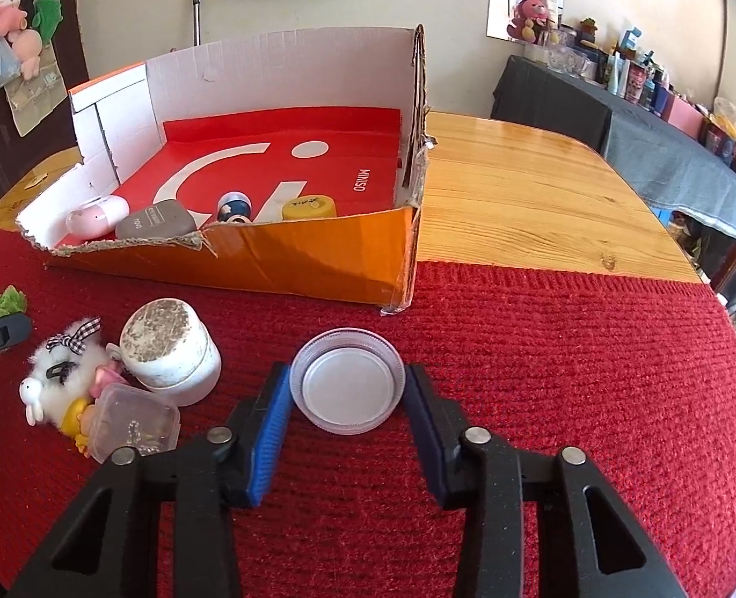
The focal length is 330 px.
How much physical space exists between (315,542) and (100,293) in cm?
17.8

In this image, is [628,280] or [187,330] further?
[628,280]

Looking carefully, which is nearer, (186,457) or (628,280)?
(186,457)

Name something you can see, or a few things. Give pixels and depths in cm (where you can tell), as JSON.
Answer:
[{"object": "white fluffy hair clip", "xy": [60, 369]}, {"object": "white round jar", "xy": [170, 350], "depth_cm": 9.7}, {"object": "wooden table", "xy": [535, 196], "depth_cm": 24.1}, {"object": "yellow toy", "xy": [72, 416]}, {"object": "clear small box", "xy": [132, 425]}, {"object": "clear round lid", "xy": [348, 388]}]

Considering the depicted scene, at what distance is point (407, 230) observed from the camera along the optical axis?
115 millimetres

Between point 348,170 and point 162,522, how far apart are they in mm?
243

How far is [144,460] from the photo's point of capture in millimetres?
64

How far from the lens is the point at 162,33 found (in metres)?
0.802

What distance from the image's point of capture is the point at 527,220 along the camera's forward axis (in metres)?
0.215

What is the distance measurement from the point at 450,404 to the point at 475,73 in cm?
128.2

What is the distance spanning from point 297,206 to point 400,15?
44.89 inches

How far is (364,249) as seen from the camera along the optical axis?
0.119 metres

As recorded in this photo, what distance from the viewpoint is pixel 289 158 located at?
255 millimetres

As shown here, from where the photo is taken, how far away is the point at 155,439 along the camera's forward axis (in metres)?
0.094

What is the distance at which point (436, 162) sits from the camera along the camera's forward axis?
10.59 inches

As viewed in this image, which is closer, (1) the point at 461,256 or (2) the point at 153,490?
(2) the point at 153,490

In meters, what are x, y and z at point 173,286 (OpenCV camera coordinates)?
(-0.104, -0.006, 0.156)

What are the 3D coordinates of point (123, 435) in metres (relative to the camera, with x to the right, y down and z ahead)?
(-0.090, 0.053, 0.091)
